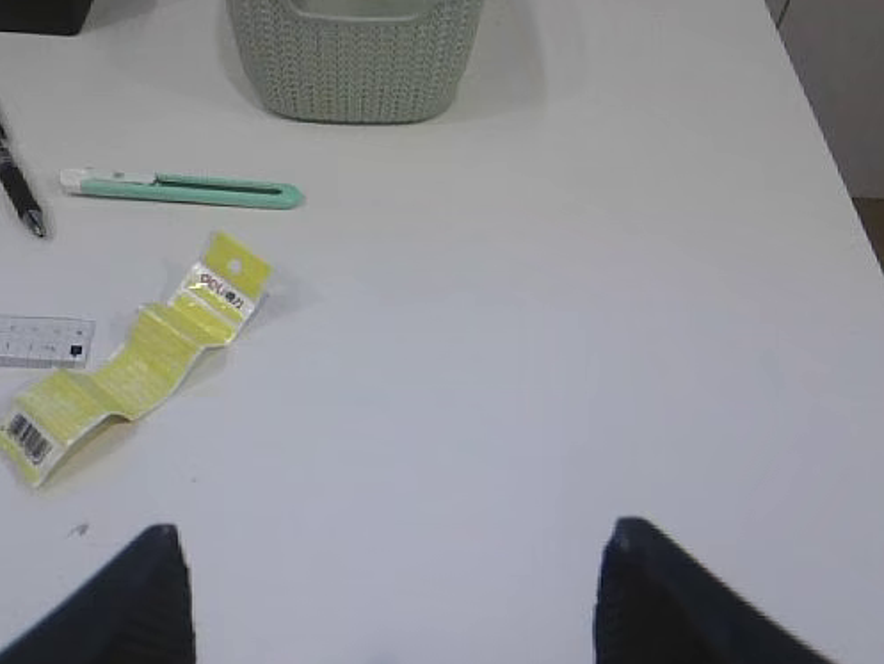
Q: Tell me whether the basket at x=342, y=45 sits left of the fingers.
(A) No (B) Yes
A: (B)
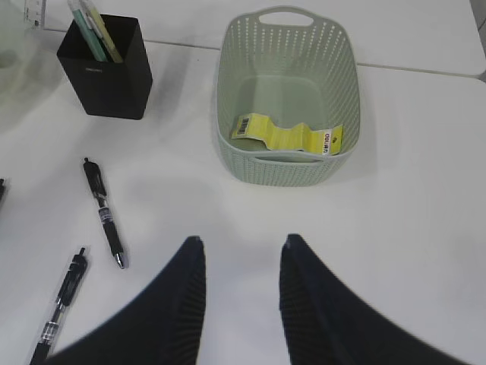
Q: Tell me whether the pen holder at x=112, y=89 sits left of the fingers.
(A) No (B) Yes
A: (B)
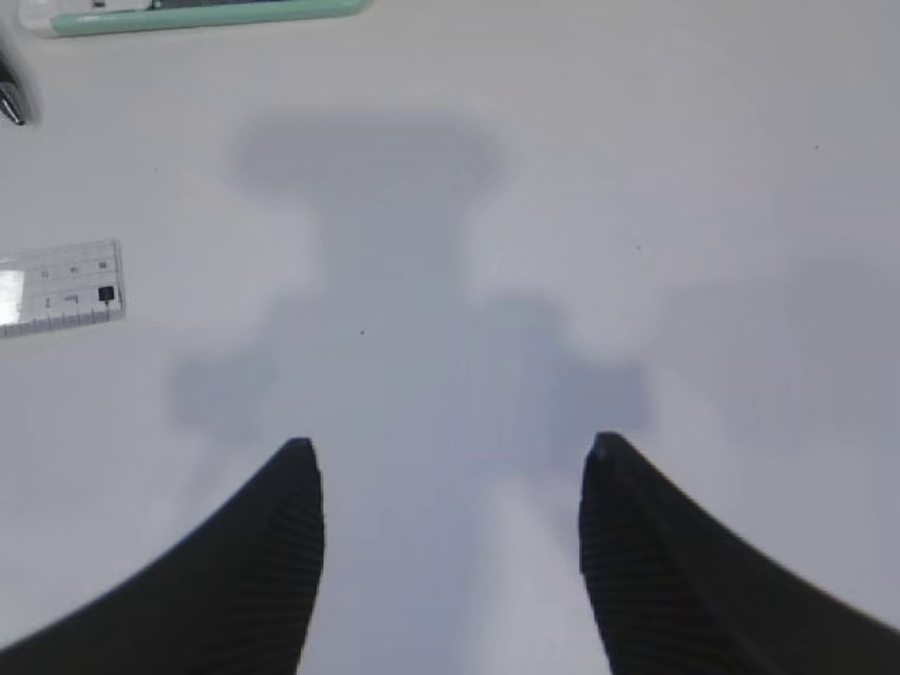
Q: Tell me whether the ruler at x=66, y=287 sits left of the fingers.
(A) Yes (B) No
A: (A)
